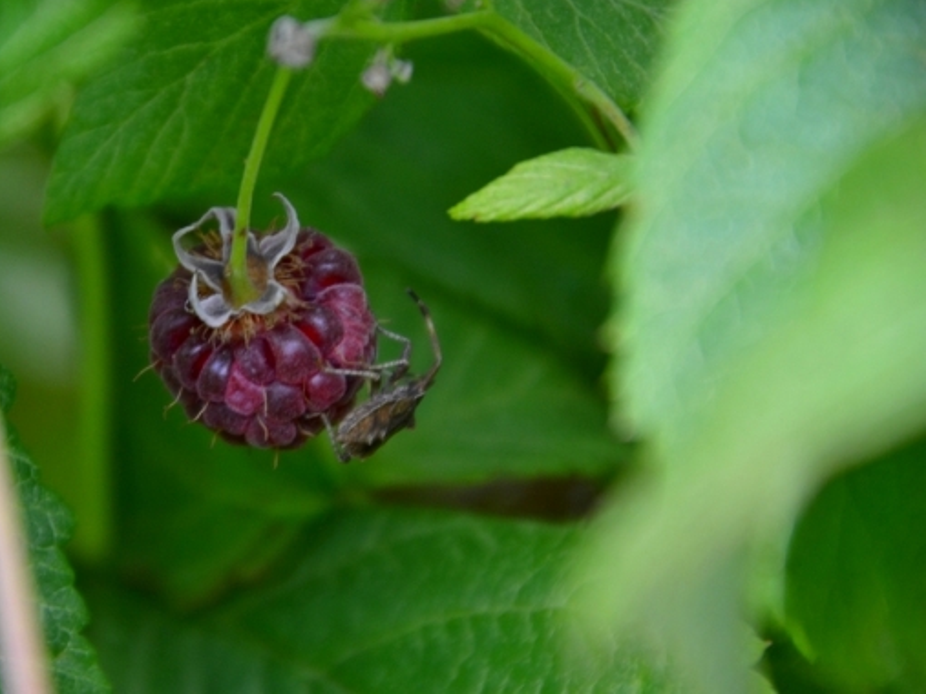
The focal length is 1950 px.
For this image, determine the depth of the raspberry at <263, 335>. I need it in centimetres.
14.0 centimetres
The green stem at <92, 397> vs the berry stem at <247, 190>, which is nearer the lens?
the berry stem
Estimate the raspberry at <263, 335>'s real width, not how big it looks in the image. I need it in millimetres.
16 millimetres
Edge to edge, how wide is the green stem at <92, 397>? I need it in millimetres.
3 millimetres
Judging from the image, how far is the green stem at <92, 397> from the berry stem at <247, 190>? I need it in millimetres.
65 millimetres
